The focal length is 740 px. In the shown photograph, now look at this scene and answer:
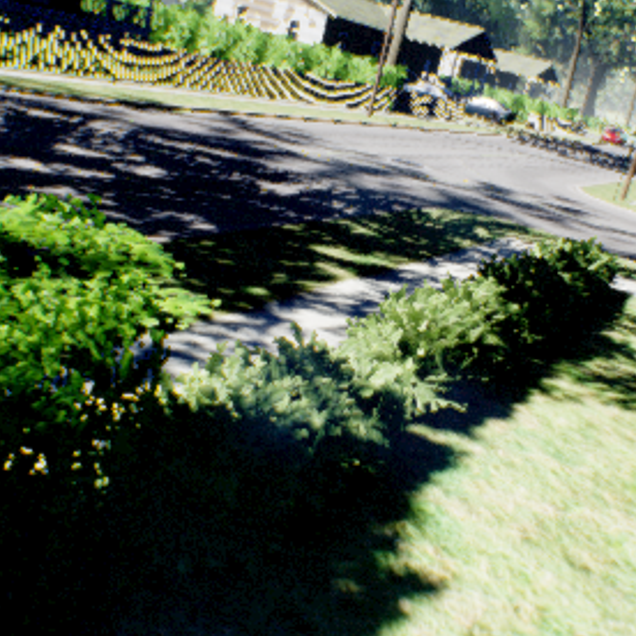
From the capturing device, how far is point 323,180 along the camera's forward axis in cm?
1622

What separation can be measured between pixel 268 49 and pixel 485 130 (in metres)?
13.4

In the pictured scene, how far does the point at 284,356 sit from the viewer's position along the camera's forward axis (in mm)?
5477

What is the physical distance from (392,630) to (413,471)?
171 centimetres

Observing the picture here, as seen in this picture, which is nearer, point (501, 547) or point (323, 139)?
point (501, 547)

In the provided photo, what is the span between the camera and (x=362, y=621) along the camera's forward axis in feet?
13.7

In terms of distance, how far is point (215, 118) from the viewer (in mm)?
21406

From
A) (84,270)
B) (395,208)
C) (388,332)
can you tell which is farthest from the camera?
(395,208)

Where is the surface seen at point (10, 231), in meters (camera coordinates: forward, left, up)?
(3.65, 1.43, 0.42)

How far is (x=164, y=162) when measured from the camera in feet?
46.6

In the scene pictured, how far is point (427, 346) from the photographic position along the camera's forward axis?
253 inches

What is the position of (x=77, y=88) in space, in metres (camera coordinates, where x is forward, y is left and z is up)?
(19.75, 6.16, 6.02)

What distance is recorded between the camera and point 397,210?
14.5 m

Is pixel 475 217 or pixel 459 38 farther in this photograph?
pixel 459 38

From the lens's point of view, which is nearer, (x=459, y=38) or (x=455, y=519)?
(x=455, y=519)

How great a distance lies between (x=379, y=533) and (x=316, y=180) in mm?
11971

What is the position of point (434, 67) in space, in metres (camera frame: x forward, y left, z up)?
(67.73, -11.18, 23.69)

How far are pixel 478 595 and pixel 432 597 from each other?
0.32 m

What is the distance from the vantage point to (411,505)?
531cm

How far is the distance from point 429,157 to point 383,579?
21501mm

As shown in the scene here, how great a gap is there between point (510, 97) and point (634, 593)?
70.6 m

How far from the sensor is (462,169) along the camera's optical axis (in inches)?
931

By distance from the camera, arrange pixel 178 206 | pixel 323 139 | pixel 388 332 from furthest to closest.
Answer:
pixel 323 139 → pixel 178 206 → pixel 388 332
